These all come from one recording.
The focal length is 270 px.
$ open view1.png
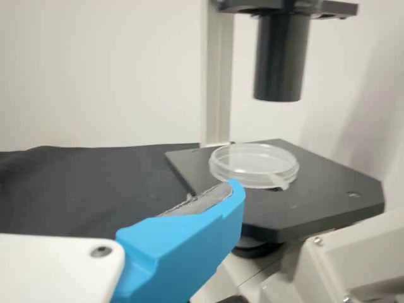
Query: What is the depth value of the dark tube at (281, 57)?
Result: about 235 millimeters
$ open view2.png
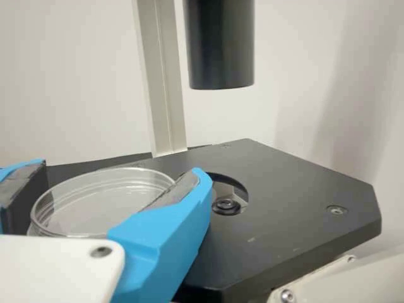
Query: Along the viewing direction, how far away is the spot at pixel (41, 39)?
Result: about 722 millimeters
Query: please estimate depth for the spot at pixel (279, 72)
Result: about 424 millimeters
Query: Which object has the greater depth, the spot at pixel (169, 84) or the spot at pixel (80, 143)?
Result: the spot at pixel (80, 143)
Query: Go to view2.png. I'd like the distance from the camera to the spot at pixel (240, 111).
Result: about 535 millimeters
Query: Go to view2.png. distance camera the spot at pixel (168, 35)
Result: about 284 millimeters
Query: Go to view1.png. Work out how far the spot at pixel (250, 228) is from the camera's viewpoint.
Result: about 200 millimeters
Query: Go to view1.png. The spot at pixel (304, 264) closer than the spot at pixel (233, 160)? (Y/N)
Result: Y
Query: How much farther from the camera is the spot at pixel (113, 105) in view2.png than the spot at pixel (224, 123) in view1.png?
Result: 433 millimeters
